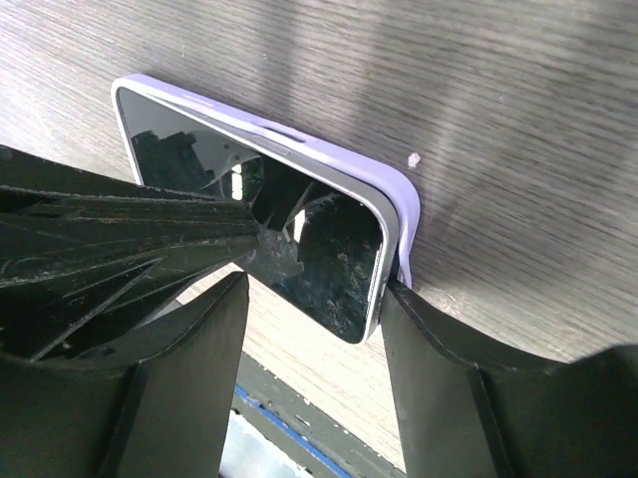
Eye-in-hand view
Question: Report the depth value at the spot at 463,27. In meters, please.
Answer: Roughly 0.092 meters.

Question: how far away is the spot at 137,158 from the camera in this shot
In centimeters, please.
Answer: 19.4 centimeters or so.

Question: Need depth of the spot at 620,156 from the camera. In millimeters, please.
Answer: Roughly 87 millimeters.

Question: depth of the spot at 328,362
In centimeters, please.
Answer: The camera is 21.3 centimeters from the spot at 328,362.

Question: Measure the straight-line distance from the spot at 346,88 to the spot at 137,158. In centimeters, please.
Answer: About 12.5 centimeters, straight-line.

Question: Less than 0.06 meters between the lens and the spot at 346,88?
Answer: no

